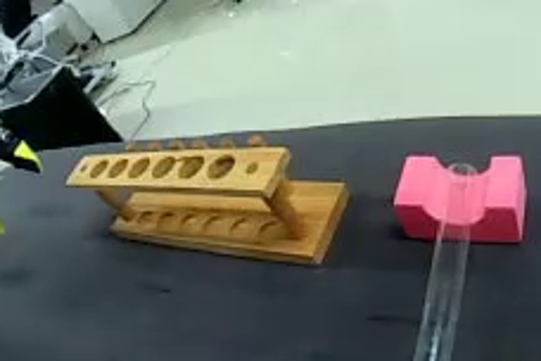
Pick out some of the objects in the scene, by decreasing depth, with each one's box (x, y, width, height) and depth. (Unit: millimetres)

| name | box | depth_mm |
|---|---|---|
| wooden test tube rack | [66, 142, 283, 122] | 414 |
| pink block | [394, 154, 133, 88] | 288 |

